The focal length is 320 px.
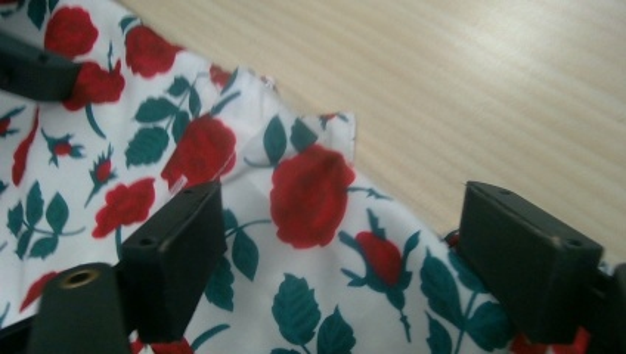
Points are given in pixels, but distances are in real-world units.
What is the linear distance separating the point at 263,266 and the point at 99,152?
0.093 meters

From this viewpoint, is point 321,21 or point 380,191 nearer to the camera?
point 380,191

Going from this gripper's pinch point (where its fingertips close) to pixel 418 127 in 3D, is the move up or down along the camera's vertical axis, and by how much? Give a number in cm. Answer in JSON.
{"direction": "up", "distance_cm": 2.9}

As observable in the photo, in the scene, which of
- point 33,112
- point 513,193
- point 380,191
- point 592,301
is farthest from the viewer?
point 33,112

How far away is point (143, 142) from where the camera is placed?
132 millimetres

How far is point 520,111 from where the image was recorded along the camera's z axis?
14.5 centimetres

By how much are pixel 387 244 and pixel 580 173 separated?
0.303ft

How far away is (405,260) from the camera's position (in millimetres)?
100

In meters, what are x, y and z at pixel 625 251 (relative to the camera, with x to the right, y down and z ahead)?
(0.116, 0.028, 0.119)

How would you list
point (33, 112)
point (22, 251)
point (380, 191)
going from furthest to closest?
1. point (33, 112)
2. point (22, 251)
3. point (380, 191)

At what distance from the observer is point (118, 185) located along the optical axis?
0.130 m

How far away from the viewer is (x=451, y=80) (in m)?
0.153

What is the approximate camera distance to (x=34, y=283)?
102 millimetres

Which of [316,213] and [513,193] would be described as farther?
[316,213]

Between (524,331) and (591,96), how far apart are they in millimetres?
132

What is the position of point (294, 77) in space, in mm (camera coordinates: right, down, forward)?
(-9, -49, 159)

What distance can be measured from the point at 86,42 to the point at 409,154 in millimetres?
161

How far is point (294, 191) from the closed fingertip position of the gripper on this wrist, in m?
0.015

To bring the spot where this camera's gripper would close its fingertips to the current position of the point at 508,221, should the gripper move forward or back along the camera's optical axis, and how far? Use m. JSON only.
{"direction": "back", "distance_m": 0.039}

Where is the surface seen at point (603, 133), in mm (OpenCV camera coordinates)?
(126, -19, 138)

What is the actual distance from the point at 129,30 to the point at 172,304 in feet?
0.447

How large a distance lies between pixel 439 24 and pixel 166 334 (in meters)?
0.181

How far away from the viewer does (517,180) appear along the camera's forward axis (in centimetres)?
13.2

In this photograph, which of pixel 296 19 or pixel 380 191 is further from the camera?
pixel 296 19

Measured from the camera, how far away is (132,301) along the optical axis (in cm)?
6.2

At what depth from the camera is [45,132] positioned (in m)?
0.144

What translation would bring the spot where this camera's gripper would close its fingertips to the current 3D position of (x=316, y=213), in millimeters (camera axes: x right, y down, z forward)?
(-7, 6, 3)
